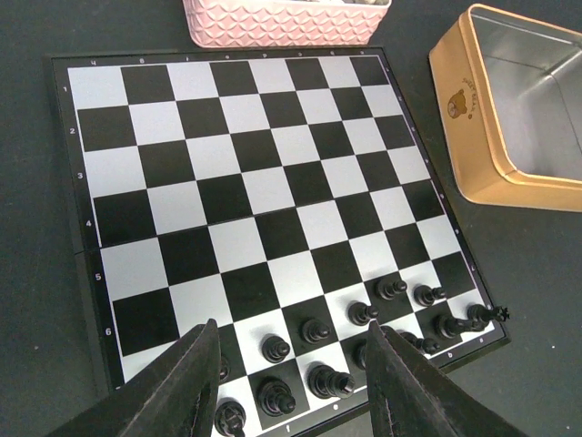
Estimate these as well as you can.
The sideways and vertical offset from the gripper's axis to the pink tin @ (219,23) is 6.0 centimetres to the left and 9.1 centimetres up.
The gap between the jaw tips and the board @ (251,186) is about 16.7 centimetres.
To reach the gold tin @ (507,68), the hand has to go right.
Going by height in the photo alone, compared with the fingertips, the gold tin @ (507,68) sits higher.
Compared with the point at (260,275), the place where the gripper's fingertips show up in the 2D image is lower.
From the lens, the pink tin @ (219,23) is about 27.2 centimetres away.
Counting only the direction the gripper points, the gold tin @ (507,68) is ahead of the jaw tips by 37.2 centimetres.
